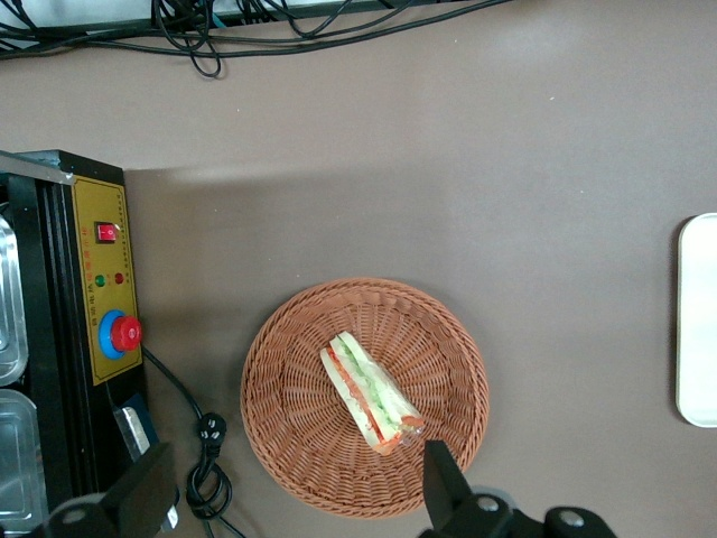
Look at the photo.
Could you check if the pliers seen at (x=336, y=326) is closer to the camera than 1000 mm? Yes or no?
This photo doesn't show any pliers.

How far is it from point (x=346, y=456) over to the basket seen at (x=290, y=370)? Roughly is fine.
Around 128 mm

